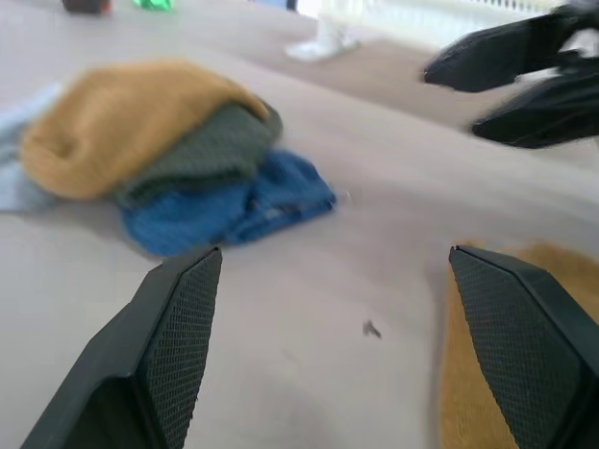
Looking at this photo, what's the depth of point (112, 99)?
19.7 centimeters

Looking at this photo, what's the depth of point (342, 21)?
37.3 centimeters

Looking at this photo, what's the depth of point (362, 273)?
18.4 centimeters

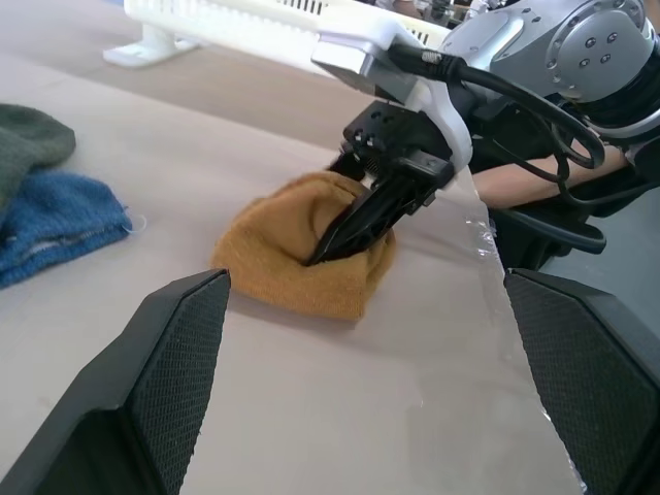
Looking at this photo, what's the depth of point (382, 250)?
23.3 centimeters

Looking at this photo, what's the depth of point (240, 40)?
35.4 centimeters

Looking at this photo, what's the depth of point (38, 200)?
19.0 centimeters

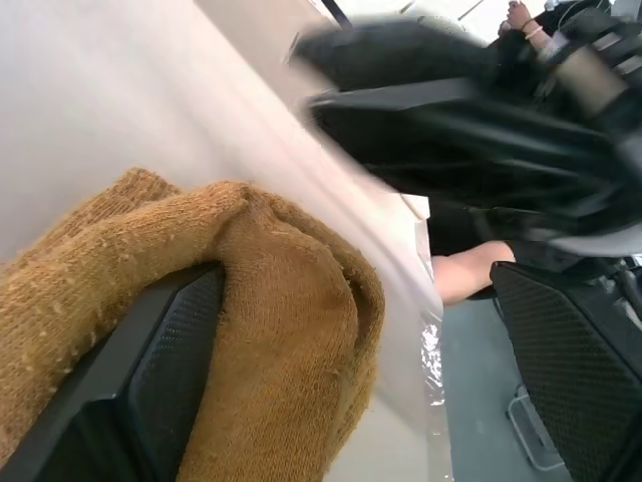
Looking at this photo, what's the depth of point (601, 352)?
6.1 centimeters

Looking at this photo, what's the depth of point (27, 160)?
9.5 centimeters

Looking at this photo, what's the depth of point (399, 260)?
24.9 centimeters

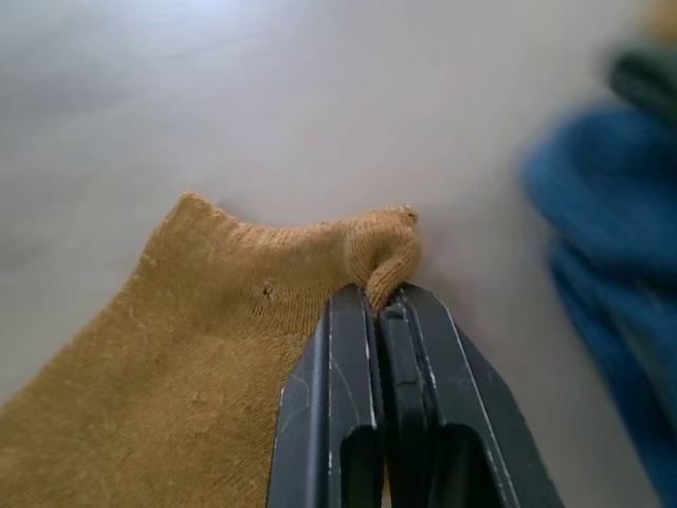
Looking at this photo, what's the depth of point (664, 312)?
7.9 centimeters

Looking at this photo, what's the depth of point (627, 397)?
8.1 centimeters

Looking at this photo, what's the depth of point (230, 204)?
13.8 centimeters

